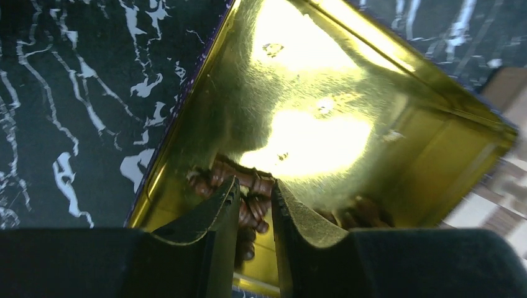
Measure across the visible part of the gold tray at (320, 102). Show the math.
Actual size ~ 18.3 cm
Edges: (180, 115), (490, 111)
Size in the image = sqrt((490 - 180)**2 + (115 - 111)**2) = 310 px
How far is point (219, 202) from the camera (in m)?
0.104
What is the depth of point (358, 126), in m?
0.187
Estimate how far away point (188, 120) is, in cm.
17.6
